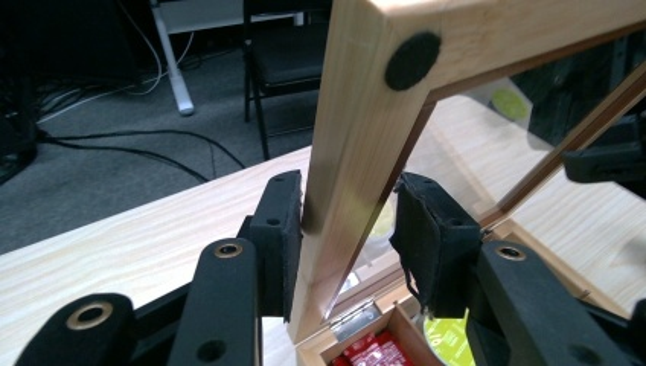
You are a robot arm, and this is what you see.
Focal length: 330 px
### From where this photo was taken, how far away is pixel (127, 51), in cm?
The range from the camera to pixel (127, 51) is 143.5 cm.

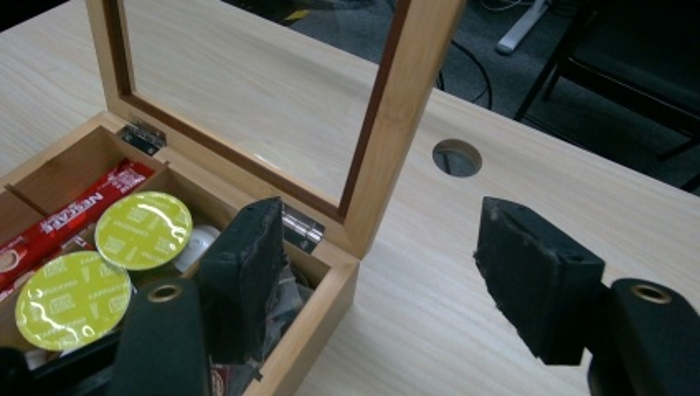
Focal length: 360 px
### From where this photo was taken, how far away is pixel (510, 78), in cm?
The range from the camera to pixel (510, 78) is 141.6 cm.

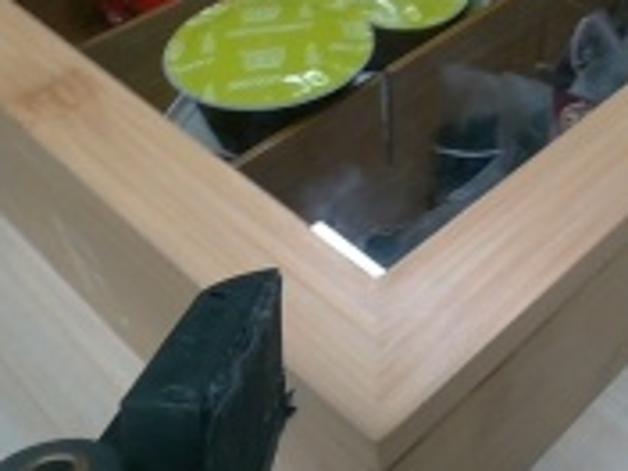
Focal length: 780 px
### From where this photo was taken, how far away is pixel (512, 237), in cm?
The range from the camera to pixel (512, 237) is 14.4 cm.

